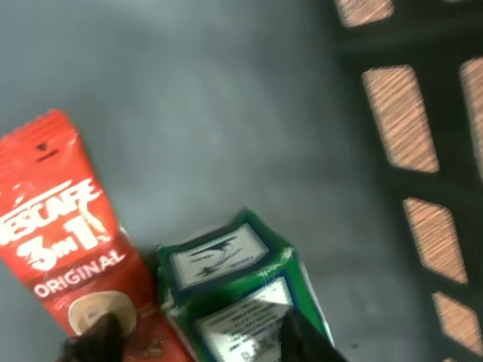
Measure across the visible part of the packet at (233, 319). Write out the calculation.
Physical size ≈ 3.1 cm
Opposite edges: (186, 340), (310, 286)
Size in pixels = sqrt((310 - 186)^2 + (340 - 286)^2) = 135 px
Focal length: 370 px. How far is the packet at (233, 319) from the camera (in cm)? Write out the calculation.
Depth = focal length * physical size / size in pixels = 370 * 3.1 / 135 = 8.5 cm
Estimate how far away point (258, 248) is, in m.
0.089
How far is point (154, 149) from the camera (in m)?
0.096
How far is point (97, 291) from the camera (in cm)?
9.1
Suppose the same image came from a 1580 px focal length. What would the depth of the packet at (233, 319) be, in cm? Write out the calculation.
Depth = focal length * physical size / size in pixels = 1580 * 3.1 / 135 = 36.3 cm
